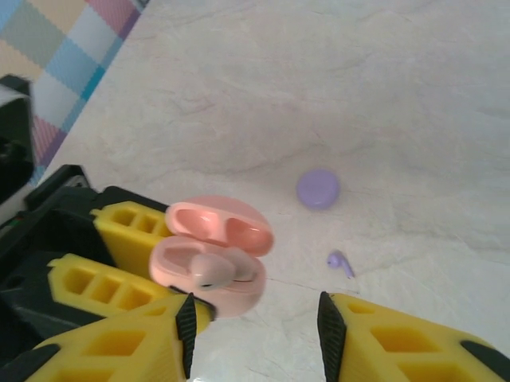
**Relative to the point where the closed fingertips meet, find the position of the lilac earbud along the camera axes x right, y up, z backward. Give the answer in inches.**
(3.6, -1.5, -9.7)

